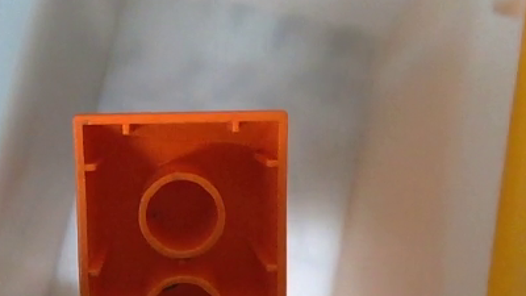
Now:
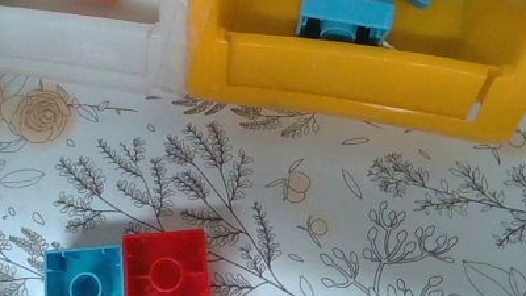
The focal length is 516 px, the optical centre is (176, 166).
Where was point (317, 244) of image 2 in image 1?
out of view
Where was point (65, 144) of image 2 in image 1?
out of view
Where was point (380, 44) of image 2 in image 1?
out of view
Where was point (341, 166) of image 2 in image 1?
out of view
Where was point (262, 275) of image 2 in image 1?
out of view
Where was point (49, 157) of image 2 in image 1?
out of view
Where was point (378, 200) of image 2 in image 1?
out of view
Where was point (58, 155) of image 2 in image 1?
out of view
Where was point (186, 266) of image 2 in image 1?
out of view
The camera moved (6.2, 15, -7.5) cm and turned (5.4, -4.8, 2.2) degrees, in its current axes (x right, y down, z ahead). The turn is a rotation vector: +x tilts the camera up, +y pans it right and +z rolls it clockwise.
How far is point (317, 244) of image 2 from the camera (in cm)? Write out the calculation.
Same point in image 1: out of view, so can't triangulate
Depth by eye ≈ 21.0 cm
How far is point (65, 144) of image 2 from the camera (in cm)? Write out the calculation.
Same point in image 1: out of view, so can't triangulate
Depth by eye ≈ 23.5 cm
